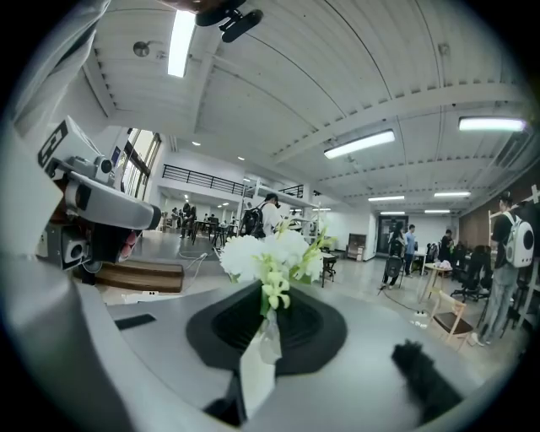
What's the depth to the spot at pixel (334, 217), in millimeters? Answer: From where the picture was taken, the spot at pixel (334, 217) is about 6080 mm away.
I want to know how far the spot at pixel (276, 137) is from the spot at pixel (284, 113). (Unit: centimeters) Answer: The distance separating the spot at pixel (276, 137) and the spot at pixel (284, 113) is roughly 65.3 cm.
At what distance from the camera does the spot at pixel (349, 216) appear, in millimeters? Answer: The spot at pixel (349, 216) lies at roughly 5599 mm from the camera.
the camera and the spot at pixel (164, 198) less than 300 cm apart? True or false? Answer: False.
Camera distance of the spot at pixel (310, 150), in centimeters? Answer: Relative to the camera, the spot at pixel (310, 150) sits at a depth of 267.5 cm.
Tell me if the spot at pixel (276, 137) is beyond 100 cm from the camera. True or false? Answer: True.
